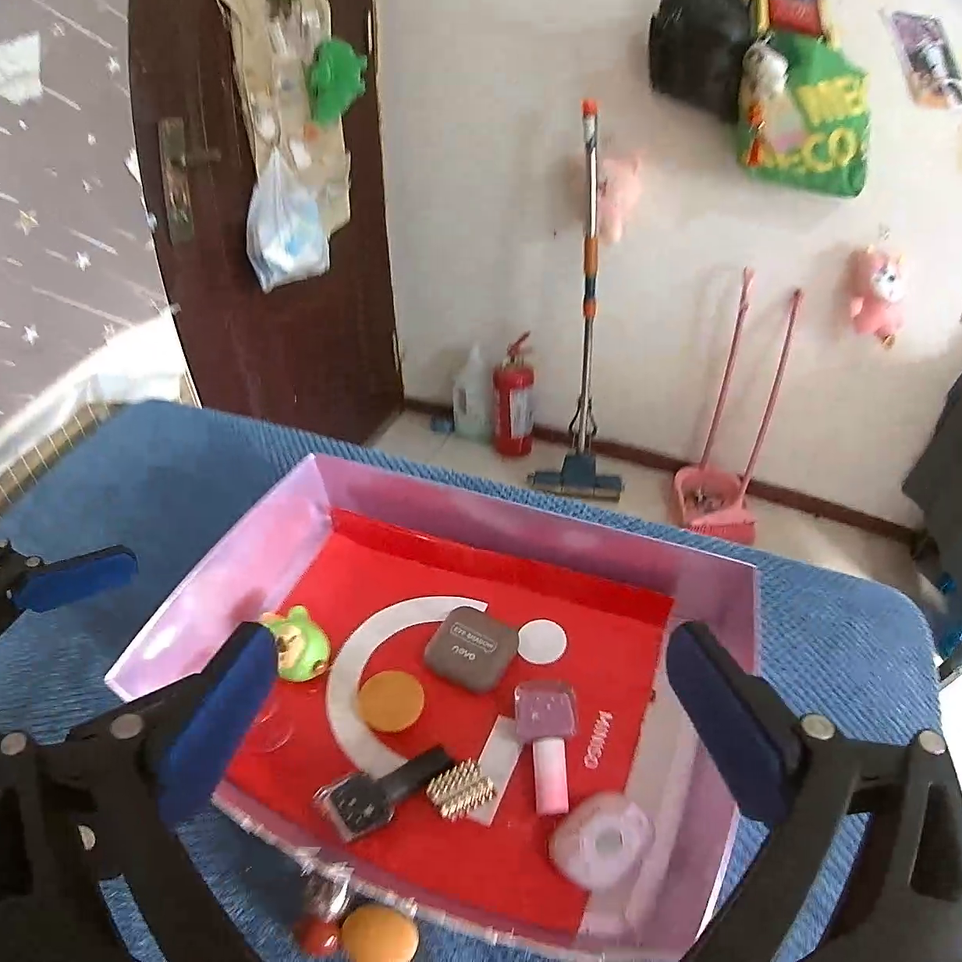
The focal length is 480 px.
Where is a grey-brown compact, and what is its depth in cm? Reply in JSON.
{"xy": [471, 648], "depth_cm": 27.1}
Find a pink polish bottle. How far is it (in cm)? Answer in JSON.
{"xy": [545, 736], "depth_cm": 22.7}
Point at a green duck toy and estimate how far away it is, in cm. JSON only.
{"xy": [299, 643], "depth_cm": 25.8}
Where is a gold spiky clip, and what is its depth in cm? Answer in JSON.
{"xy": [461, 791], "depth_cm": 20.4}
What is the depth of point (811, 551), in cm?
117.1
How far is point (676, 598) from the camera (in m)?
0.28
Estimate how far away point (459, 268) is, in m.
1.31
